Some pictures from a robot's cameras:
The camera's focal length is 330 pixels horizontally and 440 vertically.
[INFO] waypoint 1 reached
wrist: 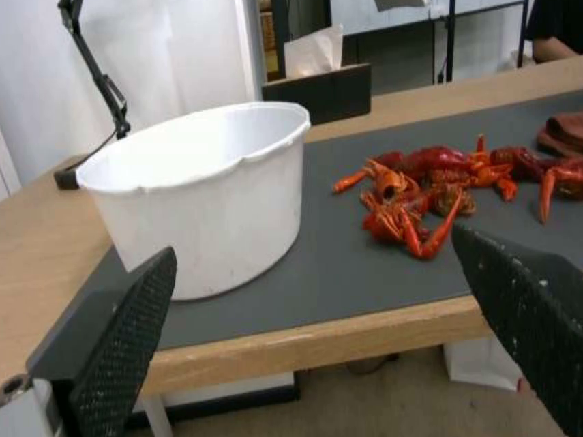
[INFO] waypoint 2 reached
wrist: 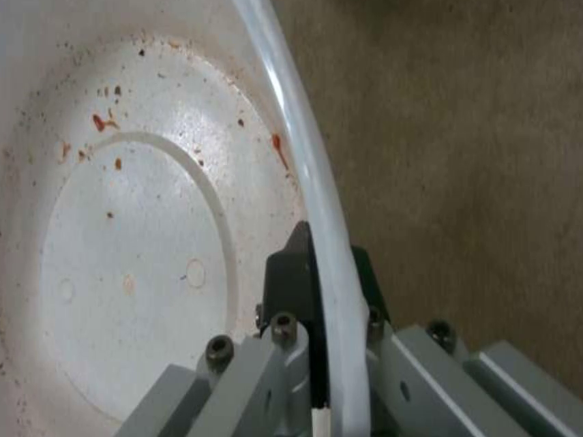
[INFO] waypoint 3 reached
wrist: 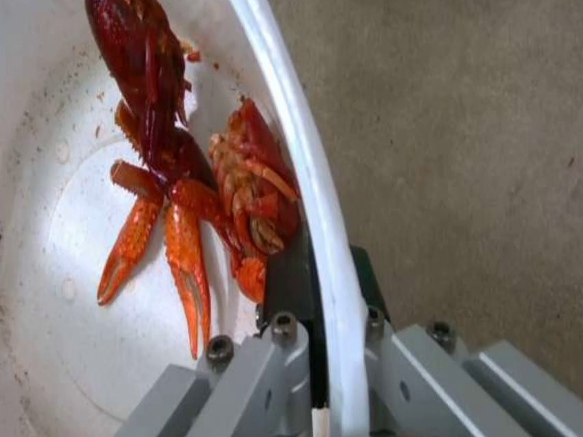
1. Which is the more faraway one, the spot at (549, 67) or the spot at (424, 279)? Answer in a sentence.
Of the two, the spot at (549, 67) and the spot at (424, 279), the farther is the spot at (424, 279).
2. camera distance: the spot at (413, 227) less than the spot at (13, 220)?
Nope.
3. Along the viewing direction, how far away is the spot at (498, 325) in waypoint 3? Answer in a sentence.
From where the picture was taken, the spot at (498, 325) in waypoint 3 is about 67.4 cm away.
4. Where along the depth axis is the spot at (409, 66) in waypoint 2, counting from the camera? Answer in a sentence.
The depth of the spot at (409, 66) in waypoint 2 is 61.9 cm.
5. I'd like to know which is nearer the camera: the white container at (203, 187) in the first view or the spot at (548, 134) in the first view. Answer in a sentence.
Between the spot at (548, 134) in the first view and the white container at (203, 187) in the first view, the nearer to the camera turns out to be the white container at (203, 187) in the first view.
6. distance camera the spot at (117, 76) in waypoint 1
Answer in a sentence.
Along the camera's viewing axis, the spot at (117, 76) in waypoint 1 is 86.4 cm out.
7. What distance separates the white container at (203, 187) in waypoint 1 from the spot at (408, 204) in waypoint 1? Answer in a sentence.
Measured point to point, the white container at (203, 187) in waypoint 1 and the spot at (408, 204) in waypoint 1 are 19.9 cm apart.
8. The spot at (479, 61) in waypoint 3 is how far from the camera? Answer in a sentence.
In camera coordinates, the spot at (479, 61) in waypoint 3 has a depth of 60.1 cm.
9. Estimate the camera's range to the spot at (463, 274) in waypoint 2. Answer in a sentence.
The spot at (463, 274) in waypoint 2 appears at a camera distance of 64.8 cm.
